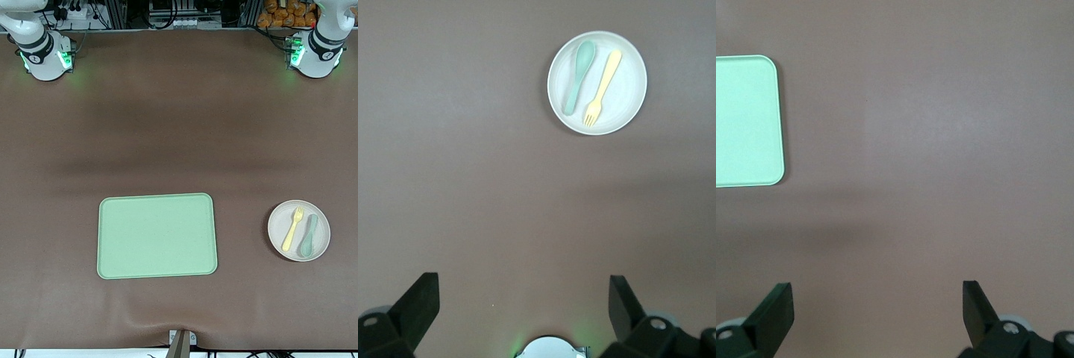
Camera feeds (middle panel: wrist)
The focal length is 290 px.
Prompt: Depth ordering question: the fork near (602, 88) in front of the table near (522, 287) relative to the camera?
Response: Yes

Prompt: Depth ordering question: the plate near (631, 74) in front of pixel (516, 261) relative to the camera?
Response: Yes

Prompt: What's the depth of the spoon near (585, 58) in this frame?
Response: Approximately 57.4 cm

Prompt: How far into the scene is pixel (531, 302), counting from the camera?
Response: Approximately 70.6 cm

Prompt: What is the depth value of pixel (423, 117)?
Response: Approximately 62.5 cm

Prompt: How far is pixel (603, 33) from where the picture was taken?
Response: Approximately 56.8 cm

